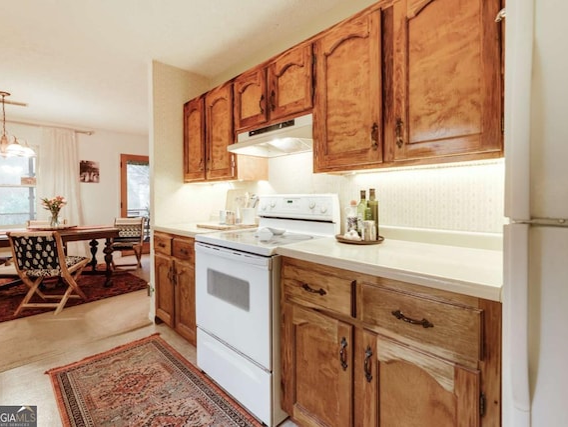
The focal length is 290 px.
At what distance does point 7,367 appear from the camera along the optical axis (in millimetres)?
2023

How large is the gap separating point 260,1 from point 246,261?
1.62 meters

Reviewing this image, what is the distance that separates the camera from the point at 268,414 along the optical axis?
4.71 ft

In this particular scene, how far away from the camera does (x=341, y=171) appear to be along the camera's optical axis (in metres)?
1.61

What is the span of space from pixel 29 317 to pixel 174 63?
2.78m

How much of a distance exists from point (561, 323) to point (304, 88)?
5.18 ft

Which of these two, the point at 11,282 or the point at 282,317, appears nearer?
the point at 282,317

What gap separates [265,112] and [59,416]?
208 cm

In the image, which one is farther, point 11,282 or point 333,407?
point 11,282

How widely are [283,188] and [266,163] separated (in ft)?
0.97

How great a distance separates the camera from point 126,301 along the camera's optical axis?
329cm

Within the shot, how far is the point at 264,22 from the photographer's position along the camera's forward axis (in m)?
2.07

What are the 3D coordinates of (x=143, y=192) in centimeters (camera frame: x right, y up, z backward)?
(-283, 42, -597)

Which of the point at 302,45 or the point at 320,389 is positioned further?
the point at 302,45

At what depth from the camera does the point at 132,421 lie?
1.52m

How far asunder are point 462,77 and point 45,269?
149 inches

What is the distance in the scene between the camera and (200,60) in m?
2.65

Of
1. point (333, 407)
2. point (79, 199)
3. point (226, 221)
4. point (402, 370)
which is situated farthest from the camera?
point (79, 199)

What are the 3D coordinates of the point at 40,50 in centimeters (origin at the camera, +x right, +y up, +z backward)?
(-203, 136, -250)

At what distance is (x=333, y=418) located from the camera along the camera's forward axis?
1.23m

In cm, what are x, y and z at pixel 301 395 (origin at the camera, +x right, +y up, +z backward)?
(9, -85, -136)

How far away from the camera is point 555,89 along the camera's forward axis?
0.59 metres

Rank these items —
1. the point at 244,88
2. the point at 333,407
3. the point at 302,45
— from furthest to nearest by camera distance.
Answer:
the point at 244,88, the point at 302,45, the point at 333,407
